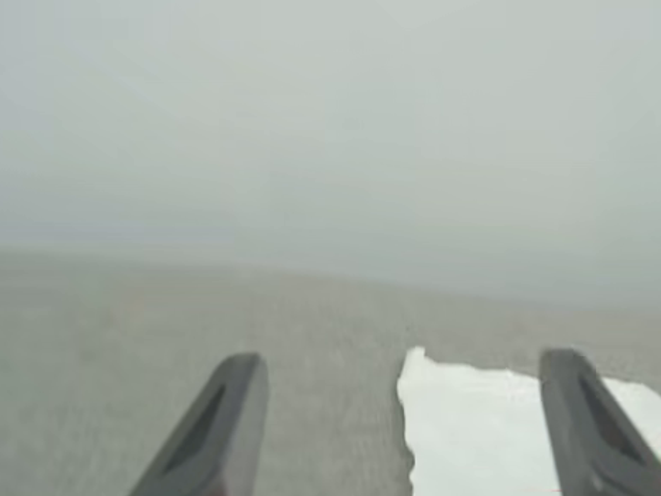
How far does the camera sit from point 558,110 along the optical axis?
0.570 m

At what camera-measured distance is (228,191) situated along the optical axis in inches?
23.53

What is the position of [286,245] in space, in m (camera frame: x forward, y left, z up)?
(0.631, 0.039, 0.003)

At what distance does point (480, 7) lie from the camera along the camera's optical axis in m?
0.516

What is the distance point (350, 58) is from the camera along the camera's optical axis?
535mm

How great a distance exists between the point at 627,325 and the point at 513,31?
0.247m

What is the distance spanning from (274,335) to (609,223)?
1.366 feet

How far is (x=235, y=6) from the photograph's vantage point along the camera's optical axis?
0.503 metres

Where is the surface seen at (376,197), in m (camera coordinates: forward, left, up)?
(0.608, -0.040, 0.045)

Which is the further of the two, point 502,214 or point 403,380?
point 502,214

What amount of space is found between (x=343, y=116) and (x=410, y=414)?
12.24 inches

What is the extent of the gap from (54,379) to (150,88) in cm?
28.8

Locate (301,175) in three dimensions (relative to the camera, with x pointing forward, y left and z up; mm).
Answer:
(593, 24, 61)

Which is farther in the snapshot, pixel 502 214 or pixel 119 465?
pixel 502 214

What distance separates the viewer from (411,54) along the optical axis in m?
0.536

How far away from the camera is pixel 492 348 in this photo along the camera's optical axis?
0.373 metres

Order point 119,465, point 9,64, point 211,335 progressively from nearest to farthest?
point 119,465 < point 211,335 < point 9,64

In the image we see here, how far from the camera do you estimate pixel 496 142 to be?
583mm

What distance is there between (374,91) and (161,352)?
0.982 ft

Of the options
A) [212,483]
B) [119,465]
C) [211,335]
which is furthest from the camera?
[211,335]

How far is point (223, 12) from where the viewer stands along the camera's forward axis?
1.656 ft

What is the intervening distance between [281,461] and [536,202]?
0.417 meters

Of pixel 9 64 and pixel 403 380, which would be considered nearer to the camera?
pixel 403 380
